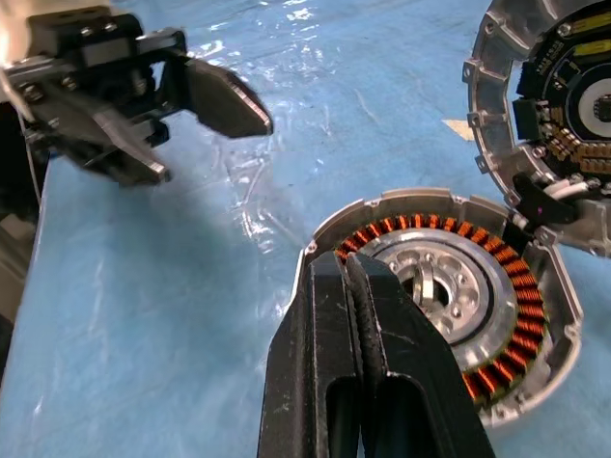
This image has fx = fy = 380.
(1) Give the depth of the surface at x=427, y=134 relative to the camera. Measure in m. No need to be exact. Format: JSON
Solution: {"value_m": 0.24}
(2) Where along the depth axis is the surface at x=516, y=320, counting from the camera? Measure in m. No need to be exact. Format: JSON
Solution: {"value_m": 0.12}
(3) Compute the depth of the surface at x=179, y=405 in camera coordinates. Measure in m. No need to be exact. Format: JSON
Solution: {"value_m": 0.15}
